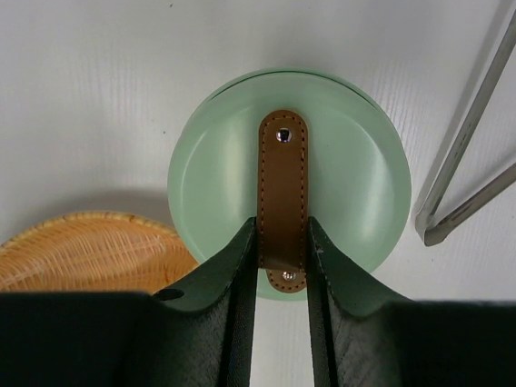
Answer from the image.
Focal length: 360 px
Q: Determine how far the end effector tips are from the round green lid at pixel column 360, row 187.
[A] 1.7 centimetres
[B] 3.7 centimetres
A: [B] 3.7 centimetres
